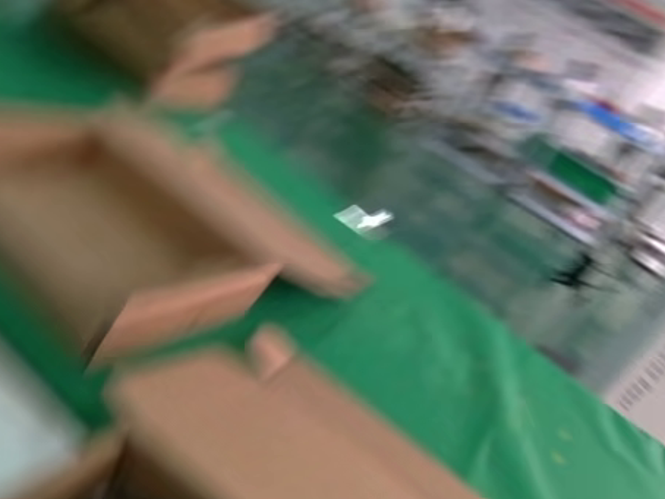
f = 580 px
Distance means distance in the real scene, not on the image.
> Please determine how far apart the spot at (541,68) and the spot at (255,363) are.
4.00 m
> Could you estimate how far the spot at (617,382) is from the camera?
1.41 m
> Is the camera closer to the spot at (255,363) than to the spot at (541,68)?
yep
> Looking at this photo, what's the depth of the spot at (223,220)?
0.52 m
